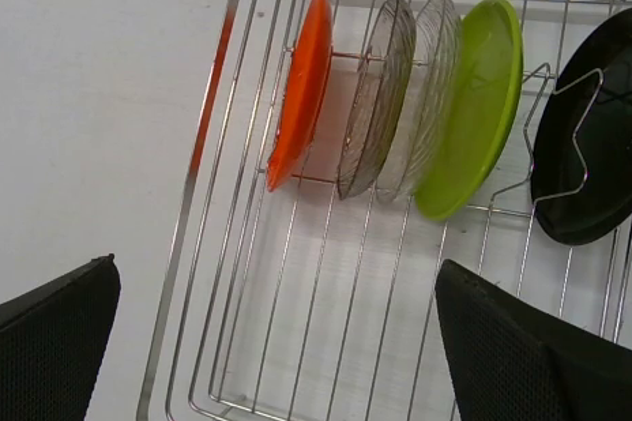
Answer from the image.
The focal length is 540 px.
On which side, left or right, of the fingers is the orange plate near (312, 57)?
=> right
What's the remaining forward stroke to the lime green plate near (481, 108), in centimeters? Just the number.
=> 17.3
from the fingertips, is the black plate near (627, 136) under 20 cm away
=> no
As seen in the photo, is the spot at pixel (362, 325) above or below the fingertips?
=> below
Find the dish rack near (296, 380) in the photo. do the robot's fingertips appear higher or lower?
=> higher
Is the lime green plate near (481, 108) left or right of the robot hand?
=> right
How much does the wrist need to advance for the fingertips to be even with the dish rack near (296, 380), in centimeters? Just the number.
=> 9.0
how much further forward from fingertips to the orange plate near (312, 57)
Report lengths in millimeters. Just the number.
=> 197
